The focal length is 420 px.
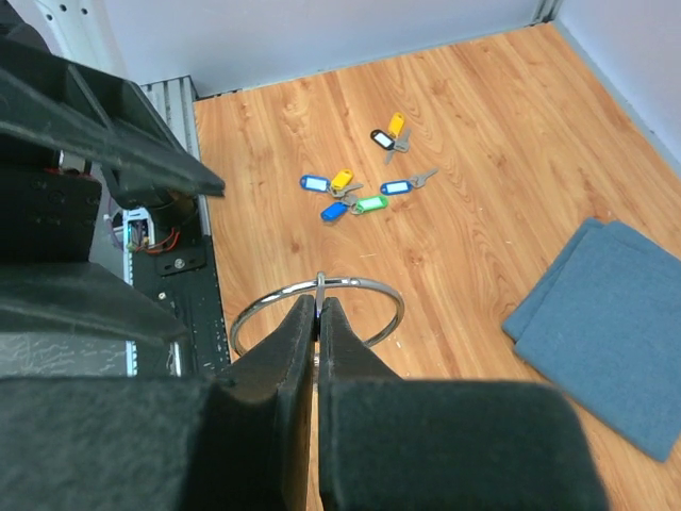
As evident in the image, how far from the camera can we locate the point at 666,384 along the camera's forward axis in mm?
473

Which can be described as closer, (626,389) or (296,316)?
(296,316)

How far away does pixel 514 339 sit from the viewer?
51.4cm

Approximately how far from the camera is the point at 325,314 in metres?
0.123

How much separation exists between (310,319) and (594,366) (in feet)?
1.644

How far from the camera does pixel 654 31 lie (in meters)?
0.639

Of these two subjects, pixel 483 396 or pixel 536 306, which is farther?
pixel 536 306

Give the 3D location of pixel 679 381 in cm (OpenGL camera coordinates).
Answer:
(39.6, -14.9, -47.4)

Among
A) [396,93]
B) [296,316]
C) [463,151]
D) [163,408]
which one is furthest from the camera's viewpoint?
[396,93]

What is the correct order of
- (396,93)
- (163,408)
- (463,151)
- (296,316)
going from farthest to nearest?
(396,93)
(463,151)
(296,316)
(163,408)

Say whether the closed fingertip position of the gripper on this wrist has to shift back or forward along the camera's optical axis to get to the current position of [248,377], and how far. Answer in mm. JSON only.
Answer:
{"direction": "back", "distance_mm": 72}

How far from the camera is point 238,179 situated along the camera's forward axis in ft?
2.175

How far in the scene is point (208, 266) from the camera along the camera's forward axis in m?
0.590

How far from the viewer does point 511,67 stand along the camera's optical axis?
75.4cm

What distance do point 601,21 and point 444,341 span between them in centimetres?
65.0

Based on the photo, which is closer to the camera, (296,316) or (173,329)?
(296,316)

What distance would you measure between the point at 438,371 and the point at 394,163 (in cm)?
32.9

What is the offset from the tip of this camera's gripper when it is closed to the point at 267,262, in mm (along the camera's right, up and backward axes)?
(-93, 6, -442)

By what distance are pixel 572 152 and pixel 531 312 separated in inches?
11.85

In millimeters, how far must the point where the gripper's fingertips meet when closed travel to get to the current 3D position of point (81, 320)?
84

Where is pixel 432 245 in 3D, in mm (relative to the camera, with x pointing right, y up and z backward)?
(136, 11, -591)

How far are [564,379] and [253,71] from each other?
0.732 metres

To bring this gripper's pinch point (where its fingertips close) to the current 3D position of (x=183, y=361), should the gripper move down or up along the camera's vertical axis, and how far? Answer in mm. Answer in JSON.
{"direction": "down", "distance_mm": 119}

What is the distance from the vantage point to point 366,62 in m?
0.823

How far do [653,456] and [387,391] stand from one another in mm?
575

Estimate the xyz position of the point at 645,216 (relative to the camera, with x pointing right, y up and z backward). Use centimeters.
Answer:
(45.0, 5.3, -59.8)

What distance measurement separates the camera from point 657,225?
0.591 meters
